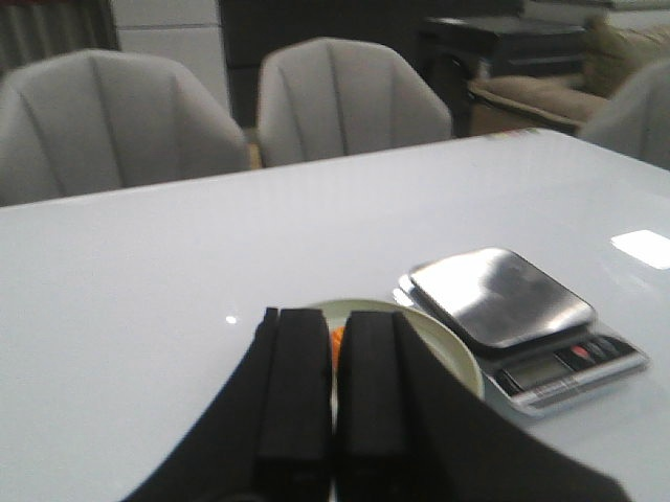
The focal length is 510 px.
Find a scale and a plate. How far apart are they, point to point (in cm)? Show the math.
Scale: pixel (538, 340), depth ≈ 45.5 cm
Plate: pixel (445, 345), depth ≈ 46.3 cm
Offset in the image plane ≈ 8.0 cm
Depth offset = 46.3 - 45.5 = 0.8 cm
Straight-line distance = √(offset in the image plane² + depth offset²) = √(8.0² + 0.8²) = 8.0 cm
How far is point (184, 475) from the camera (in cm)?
6.5
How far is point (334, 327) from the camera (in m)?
0.501
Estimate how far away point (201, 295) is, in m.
0.575
